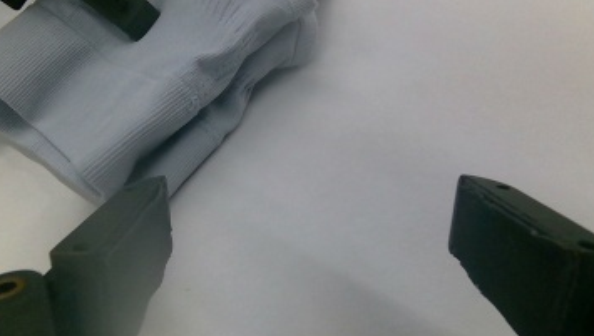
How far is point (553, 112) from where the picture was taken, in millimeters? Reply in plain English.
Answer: From where the picture was taken, point (553, 112) is about 192 mm away.
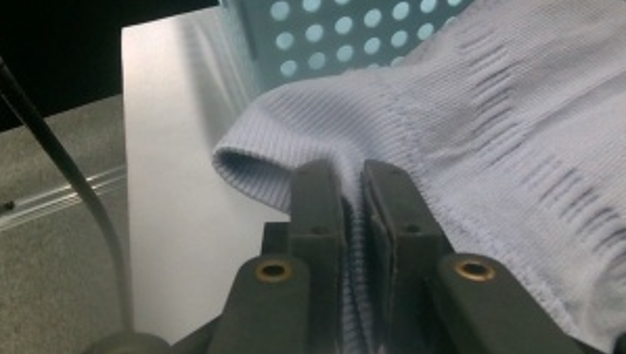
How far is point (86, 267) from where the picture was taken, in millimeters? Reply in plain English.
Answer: From where the picture was taken, point (86, 267) is about 1114 mm away.
